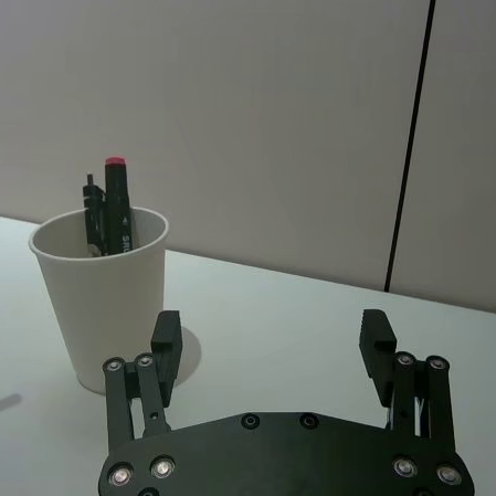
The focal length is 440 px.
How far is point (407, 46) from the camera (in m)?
0.351
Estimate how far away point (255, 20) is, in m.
0.385
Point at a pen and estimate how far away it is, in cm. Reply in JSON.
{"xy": [117, 217], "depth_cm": 31.2}
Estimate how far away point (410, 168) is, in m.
0.388
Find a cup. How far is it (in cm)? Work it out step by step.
Position in the image: (105, 297)
Endpoints: (56, 313), (164, 274)
Size in pixels = √((164 − 56)² + (313 − 274)²) = 115 px
Actual size ≈ 7.2 cm
Distance from the camera = focal length × actual size ÷ size in pixels = 440 × 7.2 ÷ 115 = 27.5 cm
